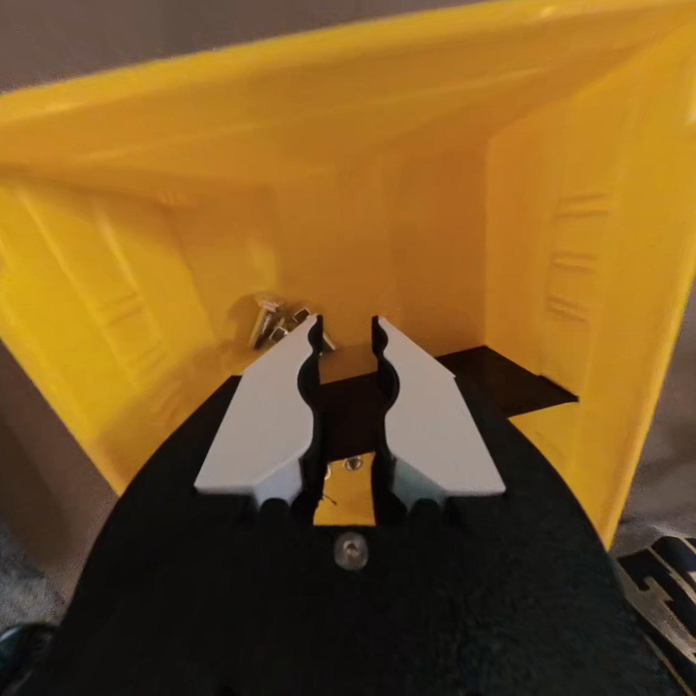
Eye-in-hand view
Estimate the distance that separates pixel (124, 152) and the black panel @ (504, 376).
About 200mm.
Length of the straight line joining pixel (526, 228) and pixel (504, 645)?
About 172mm.
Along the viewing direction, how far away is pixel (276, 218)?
About 167mm.
